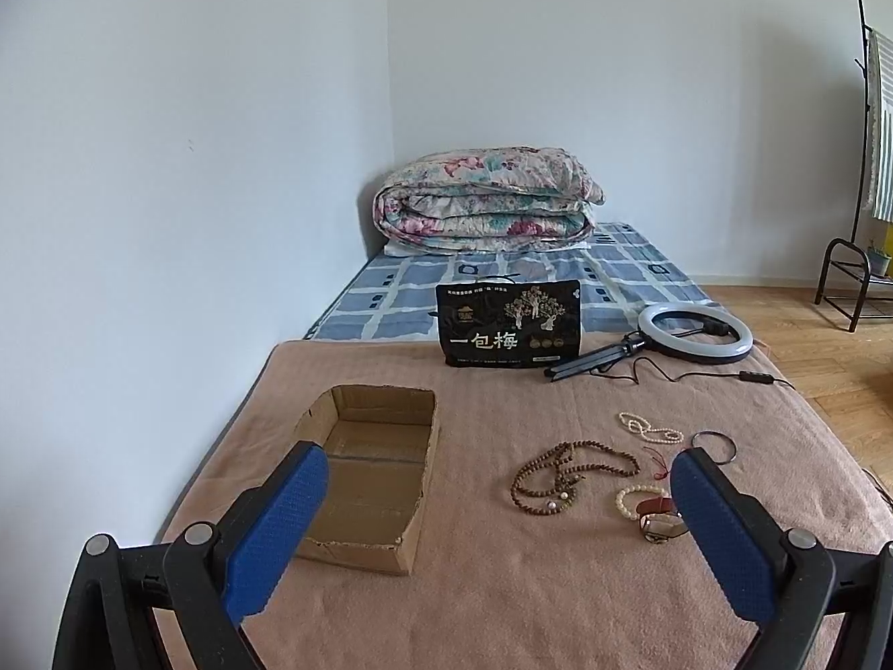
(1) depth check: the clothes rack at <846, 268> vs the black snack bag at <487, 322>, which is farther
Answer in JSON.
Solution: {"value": "clothes rack"}
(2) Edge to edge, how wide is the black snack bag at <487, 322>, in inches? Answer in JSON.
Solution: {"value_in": 5.6}
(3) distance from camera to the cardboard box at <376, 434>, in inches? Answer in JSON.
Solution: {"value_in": 21.9}
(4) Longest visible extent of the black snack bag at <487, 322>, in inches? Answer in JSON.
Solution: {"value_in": 9.3}
